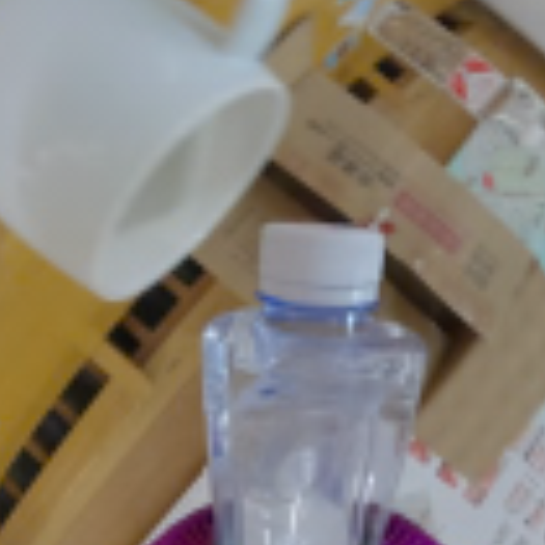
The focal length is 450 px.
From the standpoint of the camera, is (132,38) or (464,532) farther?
(464,532)

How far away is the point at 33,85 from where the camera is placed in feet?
0.313

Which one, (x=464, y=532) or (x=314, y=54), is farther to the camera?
(x=464, y=532)

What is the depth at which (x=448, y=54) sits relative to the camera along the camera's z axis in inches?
16.55

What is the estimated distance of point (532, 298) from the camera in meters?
0.395

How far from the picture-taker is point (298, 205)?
0.453 meters

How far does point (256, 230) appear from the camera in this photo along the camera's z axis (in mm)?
437

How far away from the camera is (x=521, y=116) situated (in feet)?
2.273

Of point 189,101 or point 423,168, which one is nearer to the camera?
point 189,101

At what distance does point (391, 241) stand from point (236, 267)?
145 mm

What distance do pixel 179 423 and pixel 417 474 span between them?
1.072 feet

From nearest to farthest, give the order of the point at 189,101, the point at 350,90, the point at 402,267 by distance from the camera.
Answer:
the point at 189,101 → the point at 402,267 → the point at 350,90

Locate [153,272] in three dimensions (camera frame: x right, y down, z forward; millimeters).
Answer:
(-40, -1, 149)

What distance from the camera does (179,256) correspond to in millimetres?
162

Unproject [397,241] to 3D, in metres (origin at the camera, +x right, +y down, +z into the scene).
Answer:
(0.109, -0.029, 0.389)

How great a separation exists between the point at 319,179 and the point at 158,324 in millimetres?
304

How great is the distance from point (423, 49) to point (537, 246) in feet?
1.287

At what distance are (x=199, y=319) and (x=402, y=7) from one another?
0.454 metres

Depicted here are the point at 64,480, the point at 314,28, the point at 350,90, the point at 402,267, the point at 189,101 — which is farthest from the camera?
the point at 350,90

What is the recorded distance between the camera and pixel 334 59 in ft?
1.542

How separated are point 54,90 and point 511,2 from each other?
35.47 inches

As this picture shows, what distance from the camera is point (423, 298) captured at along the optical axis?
1.404ft

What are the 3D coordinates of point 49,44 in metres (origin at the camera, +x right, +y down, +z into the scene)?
(-0.058, -0.061, 0.095)
